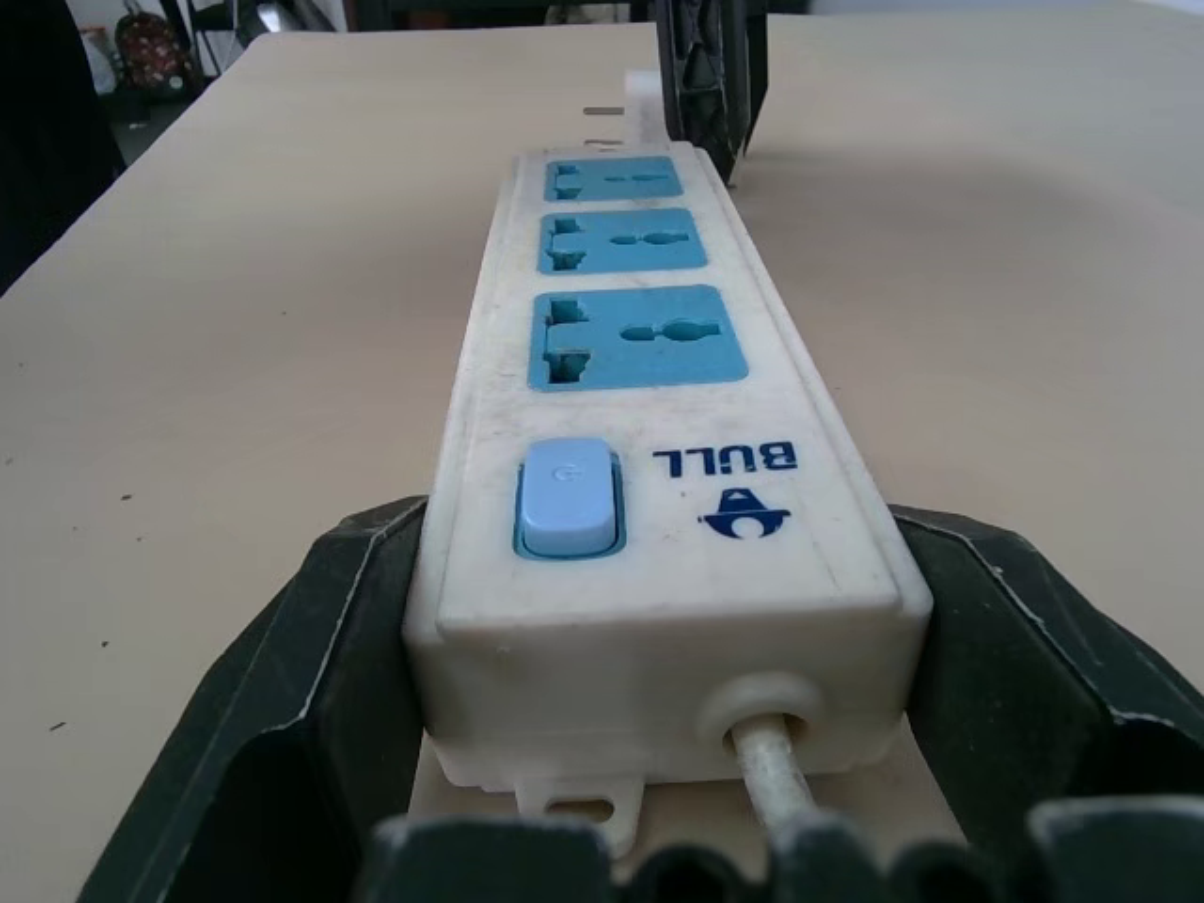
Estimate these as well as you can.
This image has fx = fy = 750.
**Question:** Measure the width of the switch from the image.
**Answer:** 1.0 centimetres

**Question:** What distance is the switch from the camera at?
1: 4.4 centimetres
2: 8.3 centimetres
**Answer:** 2

